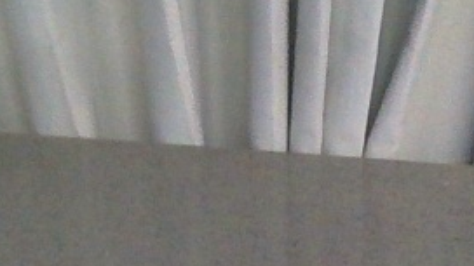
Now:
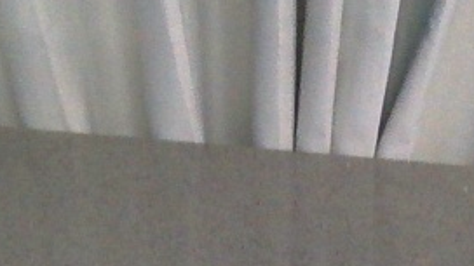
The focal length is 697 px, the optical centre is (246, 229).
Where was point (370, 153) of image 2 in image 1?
[358, 154]
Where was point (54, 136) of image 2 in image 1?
[63, 141]
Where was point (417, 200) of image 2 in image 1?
[401, 194]
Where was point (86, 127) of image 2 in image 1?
[93, 133]
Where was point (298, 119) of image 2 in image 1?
[291, 122]
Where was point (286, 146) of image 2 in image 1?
[280, 148]
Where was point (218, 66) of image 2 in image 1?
[216, 74]
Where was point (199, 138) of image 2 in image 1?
[199, 141]
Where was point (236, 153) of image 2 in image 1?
[233, 154]
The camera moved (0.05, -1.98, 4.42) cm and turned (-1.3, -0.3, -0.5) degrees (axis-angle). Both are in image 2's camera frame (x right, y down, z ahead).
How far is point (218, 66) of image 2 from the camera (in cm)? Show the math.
In image 1: (216, 74)
Lens distortion: small
With the camera's turn undone = (216, 74) rotated by (1.3, 0.3, 0.5) degrees = (221, 57)
Disparity in y = 57 - 66 = -9 px, too small to triangulate
Depth ≈ 63.7 cm
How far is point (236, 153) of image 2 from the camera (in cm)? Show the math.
In image 1: (233, 154)
Lens distortion: small
With the camera's turn undone = (233, 154) rotated by (1.3, 0.3, 0.5) degrees = (237, 138)
Disparity in y = 138 - 153 = -15 px
Pixels from centre = 138 - 229 = -91 px
Depth = (focal length * move down - pixels from centre * move ahead) / disparity = (697 * (-1.98) - (-91) * 4.42) / (-15) = (-1380.06 - (-402.22)) / (-15) = -977.84 / (-15) = 65.2 cm
